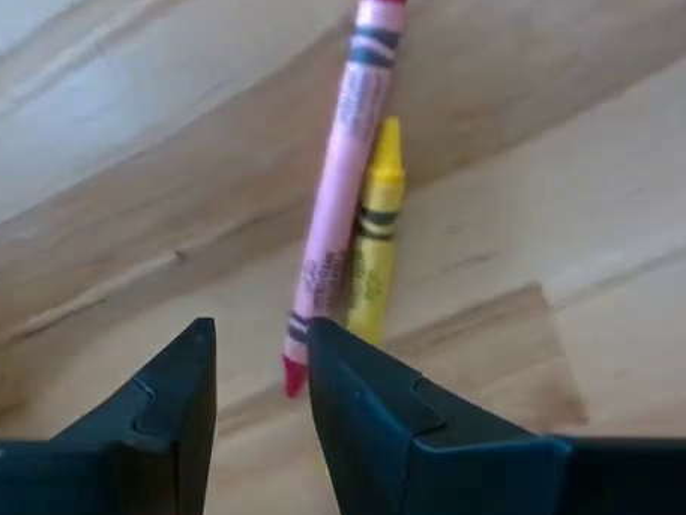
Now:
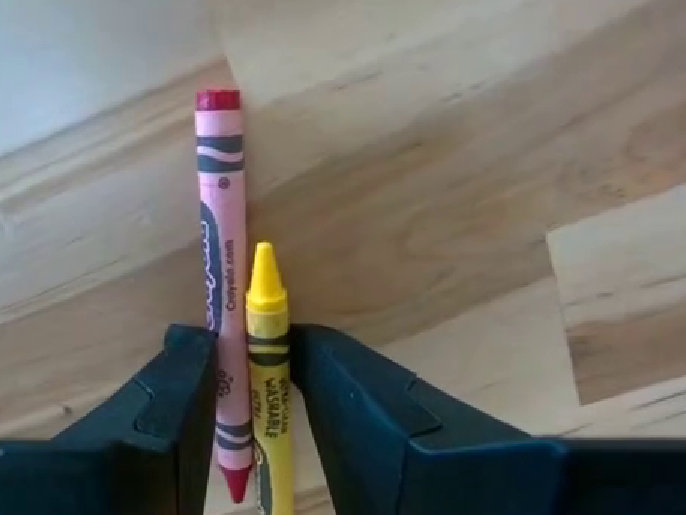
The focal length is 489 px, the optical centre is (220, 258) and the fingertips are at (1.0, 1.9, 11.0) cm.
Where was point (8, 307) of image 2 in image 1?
[116, 148]
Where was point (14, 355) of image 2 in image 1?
[125, 200]
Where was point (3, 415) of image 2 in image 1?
[117, 265]
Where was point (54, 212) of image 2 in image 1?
[158, 37]
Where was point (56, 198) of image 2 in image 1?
[156, 22]
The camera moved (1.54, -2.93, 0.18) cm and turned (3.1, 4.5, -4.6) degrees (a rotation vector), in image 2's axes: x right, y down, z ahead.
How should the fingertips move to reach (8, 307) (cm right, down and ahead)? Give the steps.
Same point in image 1: (116, 148)
Lens distortion: small
Corrected for the turn = (116, 148) rotated by (-3.1, -4.5, 4.6) degrees = (85, 164)
Shift in y = 164 - 307 = -143 px
Pixels from centre = 164 - 258 = -94 px
Depth = (focal length · move down - pixels from centre · move ahead) / shift = (489 · (-2.93) - (-94) · 0.18) / (-143) = (-1432.77 - (-16.92)) / (-143) = -1415.85 / (-143) = 9.9 cm
Right of the camera = (x - centre x) · depth / focal length = (8 - 220) · 9.9 / 489 = -4.3 cm
Down from the camera = (y - centre y) · depth / focal length = (307 - 258) · 9.9 / 489 = 1.0 cm
From the fingertips = (right, down, depth) - fingertips = (-4.3, 1.0, 9.9) - (1.0, 1.9, 11.0) = (-5.3, -0.9, -1.1) cm
Between the fingers? no
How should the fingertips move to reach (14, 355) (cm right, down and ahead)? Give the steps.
Same point in image 1: (125, 200)
Lens distortion: small
Corrected for the turn = (125, 200) rotated by (-3.1, -4.5, 4.6) degrees = (89, 217)
Shift in y = 217 - 355 = -138 px
Pixels from centre = 217 - 258 = -41 px
Depth = (focal length · move down - pixels from centre · move ahead) / shift = (489 · (-2.93) - (-41) · 0.18) / (-138) = (-1432.77 - (-7.38)) / (-138) = -1425.39 / (-138) = 10.3 cm
Right of the camera = (x - centre x) · depth / focal length = (14 - 220) · 10.3 / 489 = -4.3 cm
Down from the camera = (y - centre y) · depth / focal length = (355 - 258) · 10.3 / 489 = 2.0 cm
From the fingertips = (right, down, depth) - fingertips = (-4.3, 2.0, 10.3) - (1.0, 1.9, 11.0) = (-5.3, 0.1, -0.7) cm
Between the fingers? no
